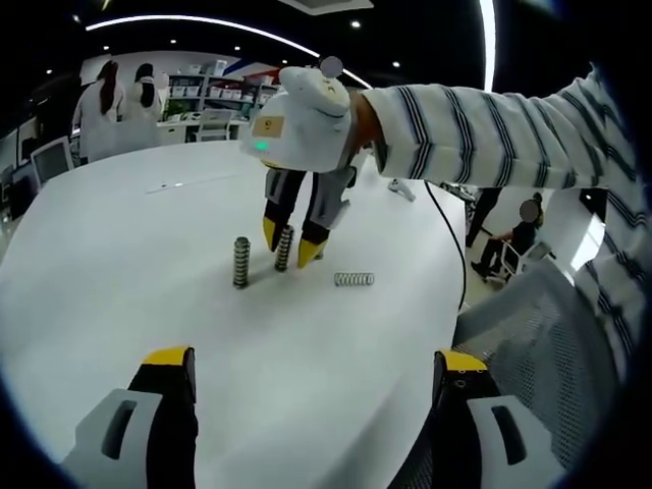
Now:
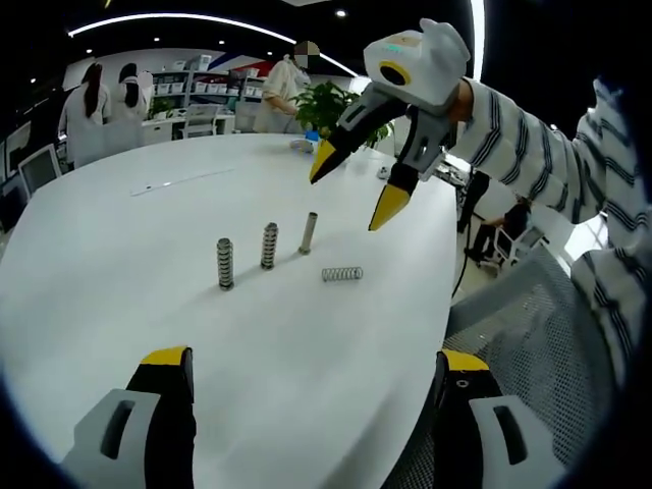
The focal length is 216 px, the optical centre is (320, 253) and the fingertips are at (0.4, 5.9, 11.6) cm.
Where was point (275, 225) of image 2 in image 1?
[291, 228]
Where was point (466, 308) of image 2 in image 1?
[472, 317]
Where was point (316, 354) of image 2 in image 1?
[325, 354]
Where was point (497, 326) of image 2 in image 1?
[503, 334]
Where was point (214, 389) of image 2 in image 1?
[217, 386]
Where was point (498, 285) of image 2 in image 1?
[503, 295]
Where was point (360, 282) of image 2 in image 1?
[370, 288]
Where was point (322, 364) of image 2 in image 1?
[331, 365]
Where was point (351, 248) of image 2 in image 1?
[365, 254]
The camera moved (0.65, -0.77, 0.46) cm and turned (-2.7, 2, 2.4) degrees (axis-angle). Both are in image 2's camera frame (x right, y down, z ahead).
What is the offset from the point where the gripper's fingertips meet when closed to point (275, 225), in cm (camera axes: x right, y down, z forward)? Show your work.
Match in image 1: (291, 228)
Lens distortion: small
Corrected for the turn = (291, 228) rotated by (2.7, -2, -2.4) degrees = (282, 219)
Shift in x = 282 - 275 = 7 px, too small to triangulate
Depth by eye ≈ 22.5 cm
Right of the camera = (x - centre x) · depth / focal length = (275 - 320) · 22.5 / 216 = -4.7 cm
Down from the camera = (y - centre y) · depth / focal length = (225 - 253) · 22.5 / 216 = -2.9 cm
From the fingertips = (right, down, depth) - fingertips = (-4.7, -2.9, 22.5) - (0.4, 5.9, 11.6) = (-5.1, -8.8, 10.9) cm
Between the fingers? no
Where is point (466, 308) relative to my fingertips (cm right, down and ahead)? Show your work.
Match in image 1: (472, 317)
Lens distortion: too large to triangulate
Depth by eye ≈ 25.7 cm
Right of the camera ≈ 21.3 cm
Down from the camera ≈ 8.0 cm
From the fingertips = (right, down, depth) - fingertips = (21.3, 8.0, 25.7) - (0.4, 5.9, 11.6) = (20.9, 2.1, 14.1) cm
Between the fingers? no
